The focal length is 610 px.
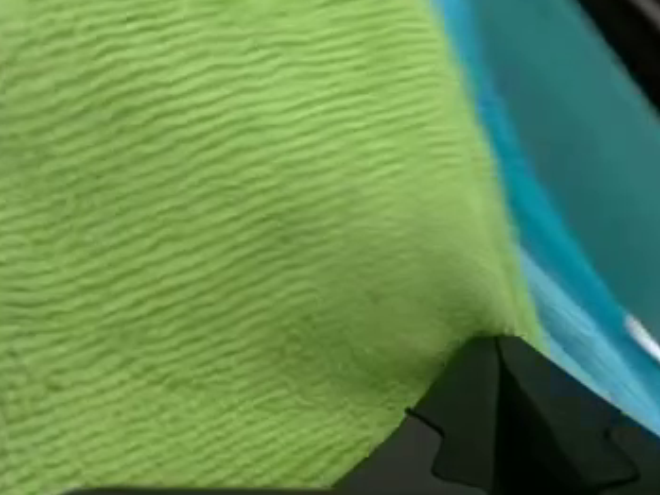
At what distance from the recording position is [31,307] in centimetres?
9.5

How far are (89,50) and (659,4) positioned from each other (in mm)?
198

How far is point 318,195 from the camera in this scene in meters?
0.099

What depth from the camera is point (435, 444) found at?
65 mm

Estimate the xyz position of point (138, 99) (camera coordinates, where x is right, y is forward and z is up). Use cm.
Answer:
(-2.7, 9.6, 2.2)

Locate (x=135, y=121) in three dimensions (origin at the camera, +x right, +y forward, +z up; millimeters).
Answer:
(-28, 96, 18)

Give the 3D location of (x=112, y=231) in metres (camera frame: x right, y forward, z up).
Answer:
(-0.031, 0.097, 0.002)

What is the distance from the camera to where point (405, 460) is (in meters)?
0.063

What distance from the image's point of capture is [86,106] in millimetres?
95

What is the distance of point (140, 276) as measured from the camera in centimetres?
9.7

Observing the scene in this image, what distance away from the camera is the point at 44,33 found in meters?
0.094

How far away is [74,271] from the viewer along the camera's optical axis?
0.097 m

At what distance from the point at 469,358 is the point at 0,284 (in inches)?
2.64

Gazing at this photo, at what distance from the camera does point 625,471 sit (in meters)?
0.057
